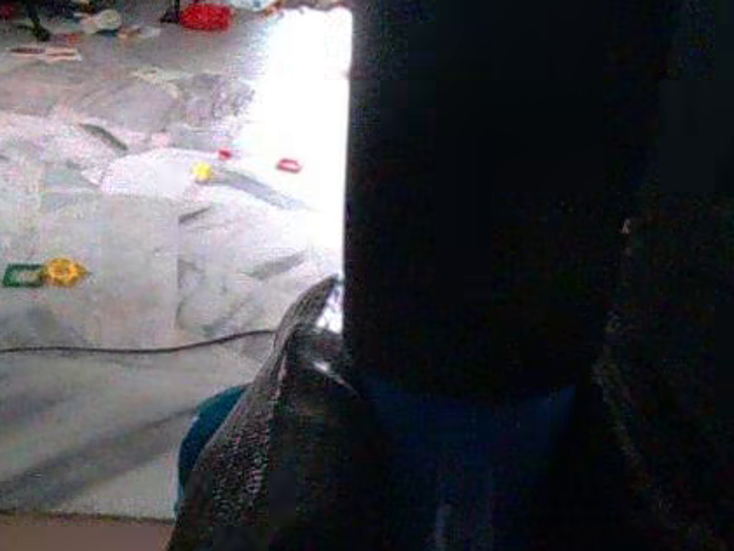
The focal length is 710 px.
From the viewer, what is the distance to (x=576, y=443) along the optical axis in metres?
0.069

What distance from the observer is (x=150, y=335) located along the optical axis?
131.1cm

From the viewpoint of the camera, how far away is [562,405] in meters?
0.068

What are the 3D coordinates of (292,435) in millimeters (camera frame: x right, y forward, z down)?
(-7, 63, 14)

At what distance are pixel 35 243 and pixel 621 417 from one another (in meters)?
1.602

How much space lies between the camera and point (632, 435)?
0.209ft

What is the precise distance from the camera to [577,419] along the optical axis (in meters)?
0.069

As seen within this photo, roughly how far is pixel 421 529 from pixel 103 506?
1037 mm

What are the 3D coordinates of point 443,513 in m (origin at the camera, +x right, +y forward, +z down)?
(0.008, 0.070, 0.023)

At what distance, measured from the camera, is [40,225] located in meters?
1.554

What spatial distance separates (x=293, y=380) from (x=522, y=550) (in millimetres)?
31

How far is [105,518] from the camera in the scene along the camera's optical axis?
979mm

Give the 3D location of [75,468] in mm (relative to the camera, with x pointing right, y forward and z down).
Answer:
(-423, 1041, 279)

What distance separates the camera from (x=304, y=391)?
6.7 centimetres

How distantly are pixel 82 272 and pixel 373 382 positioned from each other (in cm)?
148.1

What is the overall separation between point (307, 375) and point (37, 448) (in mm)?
1130

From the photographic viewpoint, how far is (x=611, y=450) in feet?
0.211
